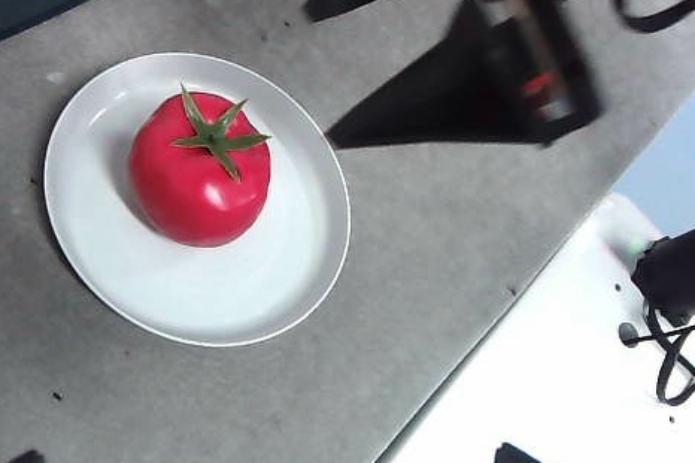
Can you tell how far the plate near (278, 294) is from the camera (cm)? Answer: 41.7 cm
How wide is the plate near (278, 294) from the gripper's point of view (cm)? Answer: 18.9 cm
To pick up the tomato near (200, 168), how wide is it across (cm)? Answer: 7.8 cm
